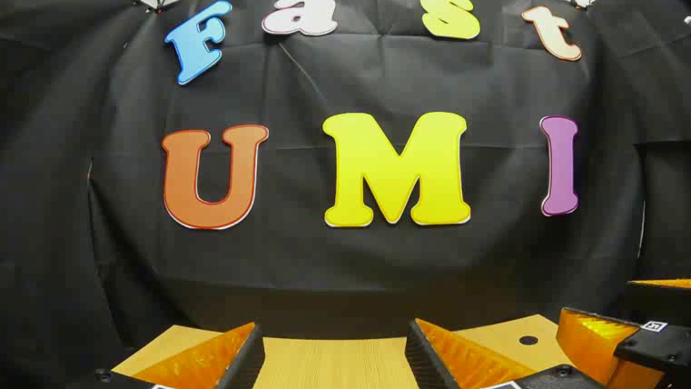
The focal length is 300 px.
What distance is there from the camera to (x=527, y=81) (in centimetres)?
64.3

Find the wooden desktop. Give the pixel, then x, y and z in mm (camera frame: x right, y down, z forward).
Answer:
[305, 384], at (-72, 390, 422)

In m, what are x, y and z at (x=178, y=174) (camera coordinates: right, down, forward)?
(-0.419, -0.064, 0.645)

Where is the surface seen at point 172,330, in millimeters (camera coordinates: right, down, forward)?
(-441, 387, 570)

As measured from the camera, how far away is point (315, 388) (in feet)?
1.335

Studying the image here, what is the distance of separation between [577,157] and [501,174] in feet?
0.861

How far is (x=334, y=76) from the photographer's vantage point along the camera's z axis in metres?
0.677

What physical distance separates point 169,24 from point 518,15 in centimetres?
117.0

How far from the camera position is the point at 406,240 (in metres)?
0.637

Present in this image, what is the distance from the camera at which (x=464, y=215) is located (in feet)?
2.092

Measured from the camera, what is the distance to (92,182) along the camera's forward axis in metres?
0.578

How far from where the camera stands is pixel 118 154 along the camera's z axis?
1.972 ft

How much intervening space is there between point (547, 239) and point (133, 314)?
114.4cm

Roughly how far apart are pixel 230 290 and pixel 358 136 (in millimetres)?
507

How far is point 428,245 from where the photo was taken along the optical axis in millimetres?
635
